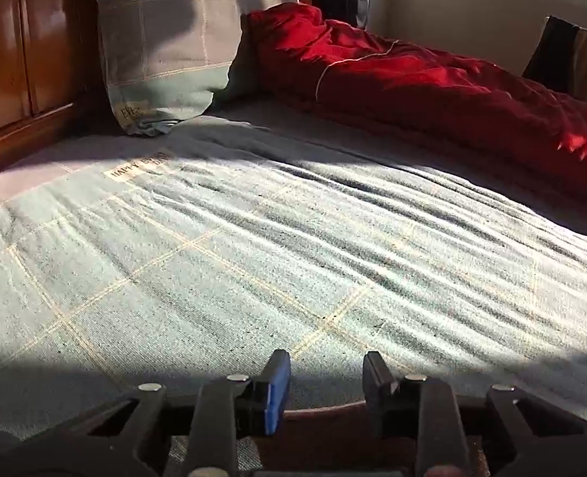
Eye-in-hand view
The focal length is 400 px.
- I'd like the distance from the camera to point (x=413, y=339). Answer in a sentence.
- The depth of point (x=413, y=339) is 0.308m.
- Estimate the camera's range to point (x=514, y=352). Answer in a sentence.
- The depth at point (x=514, y=352) is 0.298m.
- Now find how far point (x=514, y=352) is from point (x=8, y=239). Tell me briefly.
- Straight-line distance, point (x=8, y=239) to point (x=514, y=352): 0.539m.
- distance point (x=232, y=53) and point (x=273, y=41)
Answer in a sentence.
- The Euclidean distance from point (x=232, y=53) to point (x=273, y=41) measures 0.094m.
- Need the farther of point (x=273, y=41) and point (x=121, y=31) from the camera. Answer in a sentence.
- Of the two, point (x=273, y=41) and point (x=121, y=31), the farther is point (x=273, y=41).
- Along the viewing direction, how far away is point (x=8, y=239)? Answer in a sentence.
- Point (x=8, y=239) appears at a camera distance of 0.383m.
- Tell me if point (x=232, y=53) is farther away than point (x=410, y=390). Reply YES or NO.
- YES
